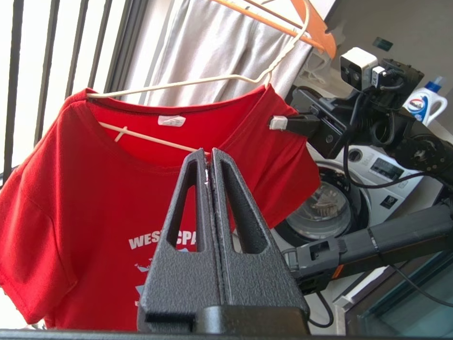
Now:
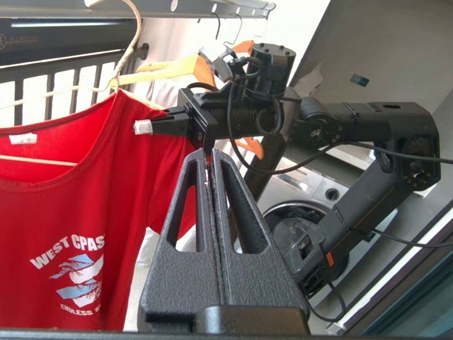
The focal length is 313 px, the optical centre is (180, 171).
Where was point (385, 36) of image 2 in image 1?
out of view
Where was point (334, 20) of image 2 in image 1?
out of view
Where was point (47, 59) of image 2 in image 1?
out of view
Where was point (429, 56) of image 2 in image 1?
out of view
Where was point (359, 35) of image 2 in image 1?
out of view
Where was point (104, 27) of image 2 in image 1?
out of view
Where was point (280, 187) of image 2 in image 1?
hidden
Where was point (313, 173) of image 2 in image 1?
hidden
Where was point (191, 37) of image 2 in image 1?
out of view
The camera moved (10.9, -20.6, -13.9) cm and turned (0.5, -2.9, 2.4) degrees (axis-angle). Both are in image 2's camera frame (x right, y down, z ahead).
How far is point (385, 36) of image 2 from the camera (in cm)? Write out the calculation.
Match in image 1: out of view, so can't triangulate
Depth by eye ≈ 152.7 cm
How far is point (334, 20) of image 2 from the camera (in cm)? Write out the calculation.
Match in image 1: out of view, so can't triangulate
Depth by eye ≈ 157.3 cm
